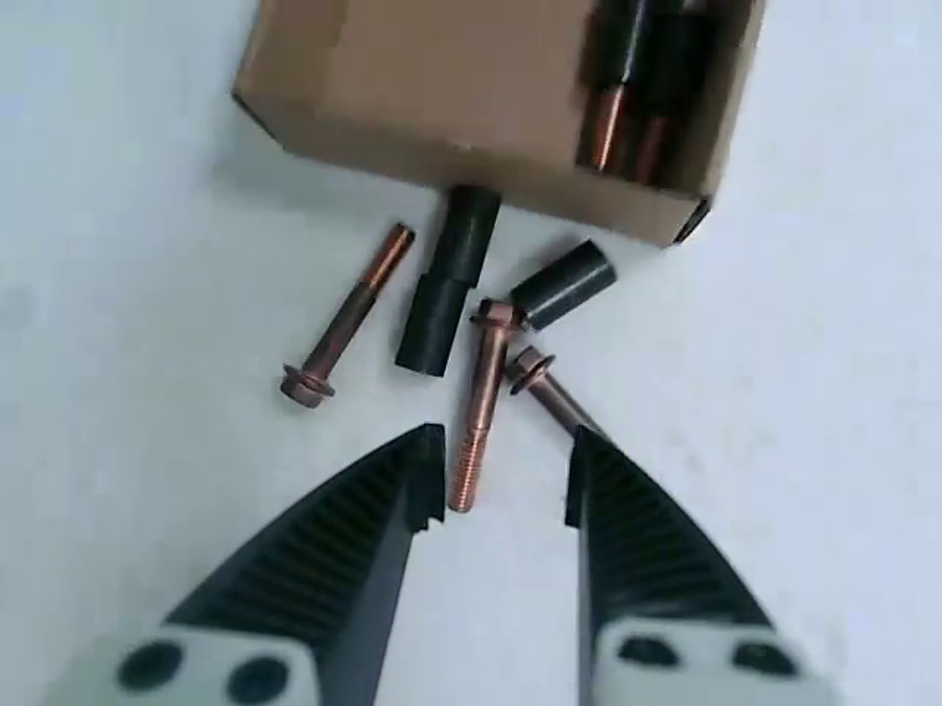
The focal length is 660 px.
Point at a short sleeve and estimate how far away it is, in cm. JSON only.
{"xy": [568, 284], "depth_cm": 21.3}
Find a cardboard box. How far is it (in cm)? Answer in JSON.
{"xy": [443, 90], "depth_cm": 24.0}
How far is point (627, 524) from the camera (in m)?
0.104
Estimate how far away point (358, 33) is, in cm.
24.6
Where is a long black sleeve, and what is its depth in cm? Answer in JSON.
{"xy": [443, 287], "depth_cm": 21.9}
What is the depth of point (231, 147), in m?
0.247
